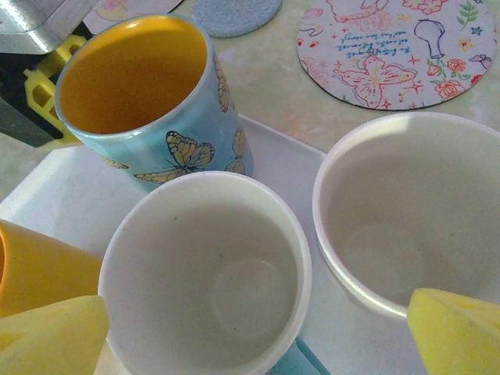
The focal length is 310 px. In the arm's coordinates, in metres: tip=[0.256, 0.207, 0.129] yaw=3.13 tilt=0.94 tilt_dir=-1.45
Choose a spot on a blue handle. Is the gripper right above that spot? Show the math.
Blue handle: at (299, 361)
Where the gripper would land: (290, 328)
Error right in the image ≈ 0.010 m
Error up in the image ≈ -0.015 m
Image right, in the arm's axes = (cos(yaw), sin(yaw)) = (cos(3.13), sin(3.13)) = (-1.000, 0.012)
Image up, in the arm's axes = (-sin(yaw), cos(yaw)) = (-0.012, -1.000)
Move = error right * image right + error up * image up = 0.010 * (-1.000, 0.012) + (-0.015) * (-0.012, -1.000) = (-0.010, 0.015) m
New position = tip + move = (0.256, 0.207) + (-0.010, 0.015) = (0.246, 0.222) m
Length of the move = sqrt((-0.010)^2 + 0.015^2) = 0.018 m
Lined up (within 0.02 m)? 0.018 < 0.02, so yes
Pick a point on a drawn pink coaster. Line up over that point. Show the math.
Drawn pink coaster: at (387, 55)
Where the gripper would land: (290, 328)
Error right in the image ≈ 0.105 m
Error up in the image ≈ 0.221 m
Image right, in the arm's axes = (cos(yaw), sin(yaw)) = (cos(3.13), sin(3.13)) = (-1.000, 0.012)
Image up, in the arm's axes = (-sin(yaw), cos(yaw)) = (-0.012, -1.000)
Move = error right * image right + error up * image up = 0.105 * (-1.000, 0.012) + 0.221 * (-0.012, -1.000) = (-0.108, -0.220) m
New position = tip + move = (0.256, 0.207) + (-0.108, -0.220) = (0.148, -0.013) m
Length of the move = sqrt((-0.108)^2 + (-0.220)^2) = 0.245 m
Already lined up (within 0.02 m)? 0.245 >= 0.02, so no
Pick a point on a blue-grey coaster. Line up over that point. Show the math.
Blue-grey coaster: at (224, 19)
Where the gripper would land: (290, 328)
Error right in the image ≈ -0.048 m
Error up in the image ≈ 0.310 m
Image right, in the arm's axes = (cos(yaw), sin(yaw)) = (cos(3.13), sin(3.13)) = (-1.000, 0.012)
Image up, in the arm's axes = (-sin(yaw), cos(yaw)) = (-0.012, -1.000)
Move = error right * image right + error up * image up = -0.048 * (-1.000, 0.012) + 0.310 * (-0.012, -1.000) = (0.044, -0.311) m
New position = tip + move = (0.256, 0.207) + (0.044, -0.311) = (0.300, -0.104) m
Length of the move = sqrt(0.044^2 + (-0.311)^2) = 0.314 m
Already lined up (within 0.02 m)? 0.314 >= 0.02, so no
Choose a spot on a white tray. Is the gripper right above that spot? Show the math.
White tray: at (73, 199)
Where the gripper would land: (290, 328)
Error right in the image ≈ -0.184 m
Error up in the image ≈ 0.110 m
Image right, in the arm's axes = (cos(yaw), sin(yaw)) = (cos(3.13), sin(3.13)) = (-1.000, 0.012)
Image up, in the arm's axes = (-sin(yaw), cos(yaw)) = (-0.012, -1.000)
Move = error right * image right + error up * image up = -0.184 * (-1.000, 0.012) + 0.110 * (-0.012, -1.000) = (0.183, -0.112) m
New position = tip + move = (0.256, 0.207) + (0.183, -0.112) = (0.439, 0.095) m
Length of the move = sqrt(0.183^2 + (-0.112)^2) = 0.215 m
Lined up (within 0.02 m)? 0.215 >= 0.02, so no
